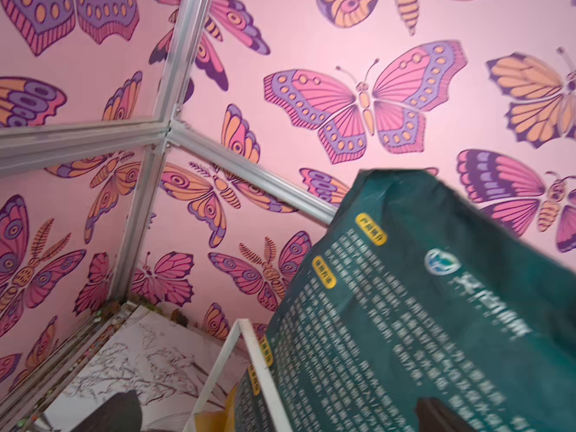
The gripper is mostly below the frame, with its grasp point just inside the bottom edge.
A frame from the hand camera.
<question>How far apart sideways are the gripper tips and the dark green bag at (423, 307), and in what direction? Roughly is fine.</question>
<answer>Estimate: 8 cm right.</answer>
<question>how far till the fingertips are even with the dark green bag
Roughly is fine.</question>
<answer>The dark green bag is 7 cm ahead.</answer>
